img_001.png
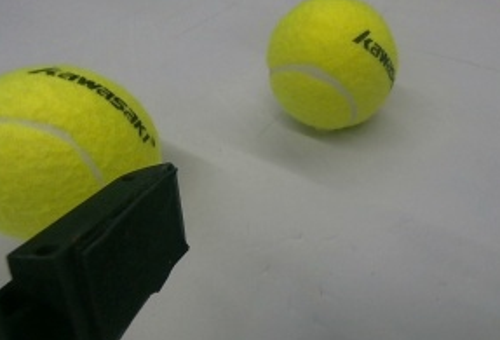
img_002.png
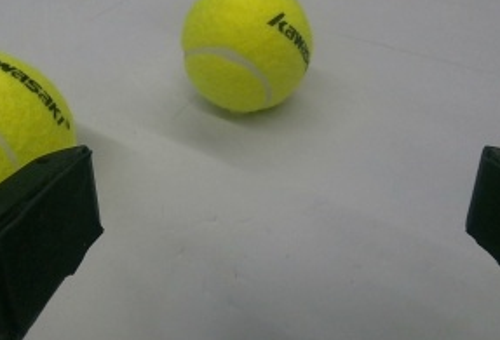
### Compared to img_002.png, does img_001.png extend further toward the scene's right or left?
left

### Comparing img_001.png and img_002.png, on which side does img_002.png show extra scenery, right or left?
right

